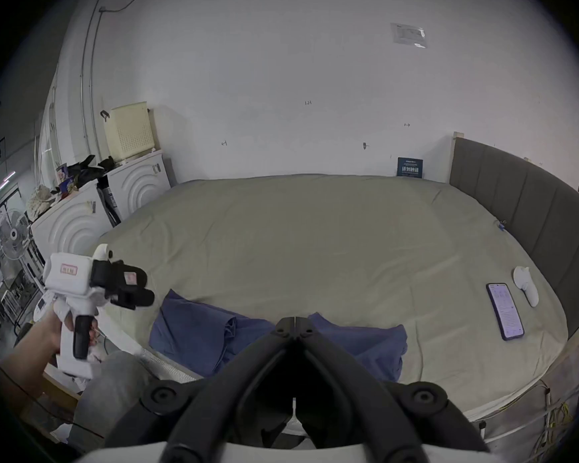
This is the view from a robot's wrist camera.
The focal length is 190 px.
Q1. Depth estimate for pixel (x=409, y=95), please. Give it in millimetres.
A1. 783

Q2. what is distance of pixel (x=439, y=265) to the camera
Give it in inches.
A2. 14.7

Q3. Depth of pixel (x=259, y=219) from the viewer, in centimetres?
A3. 68.1

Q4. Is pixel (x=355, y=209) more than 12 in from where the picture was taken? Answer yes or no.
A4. yes

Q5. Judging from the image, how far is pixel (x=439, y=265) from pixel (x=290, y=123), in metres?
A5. 1.118

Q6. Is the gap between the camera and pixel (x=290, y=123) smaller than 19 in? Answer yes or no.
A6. no

